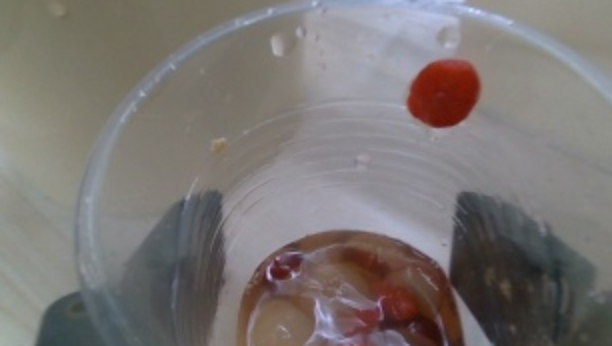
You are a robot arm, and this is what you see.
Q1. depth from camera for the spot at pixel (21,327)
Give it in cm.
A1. Approx. 14.3 cm.

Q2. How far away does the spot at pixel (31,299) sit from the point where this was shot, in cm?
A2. Approx. 15.1 cm.

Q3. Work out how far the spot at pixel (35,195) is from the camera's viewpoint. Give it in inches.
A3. Approx. 7.2 in.

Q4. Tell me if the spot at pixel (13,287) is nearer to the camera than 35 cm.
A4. Yep.

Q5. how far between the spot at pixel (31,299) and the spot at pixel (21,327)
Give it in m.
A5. Approx. 0.011 m.

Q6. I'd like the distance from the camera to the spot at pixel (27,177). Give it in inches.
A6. Approx. 7.5 in.

